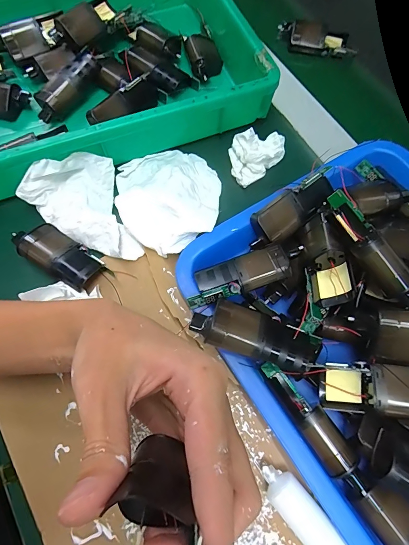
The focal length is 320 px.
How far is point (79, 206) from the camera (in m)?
0.278
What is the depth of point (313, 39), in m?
0.397
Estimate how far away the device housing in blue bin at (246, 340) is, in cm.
24.3
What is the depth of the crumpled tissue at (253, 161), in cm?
32.9
